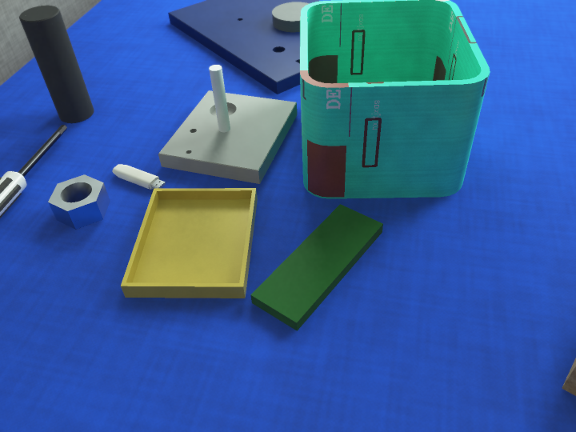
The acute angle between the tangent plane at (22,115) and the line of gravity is 90°.
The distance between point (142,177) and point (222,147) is 61 mm.
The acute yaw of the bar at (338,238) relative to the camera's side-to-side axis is 53°.
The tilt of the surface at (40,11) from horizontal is 0°.
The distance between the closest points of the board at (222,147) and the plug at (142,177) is 14 mm.
